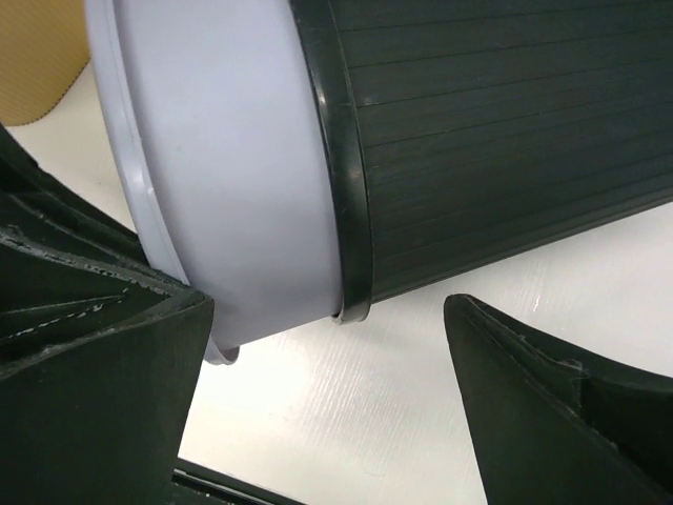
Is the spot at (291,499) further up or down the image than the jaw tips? down
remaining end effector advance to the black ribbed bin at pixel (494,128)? 3.1 in
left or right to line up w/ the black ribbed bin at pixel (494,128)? right
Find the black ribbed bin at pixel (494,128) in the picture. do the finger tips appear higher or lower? lower
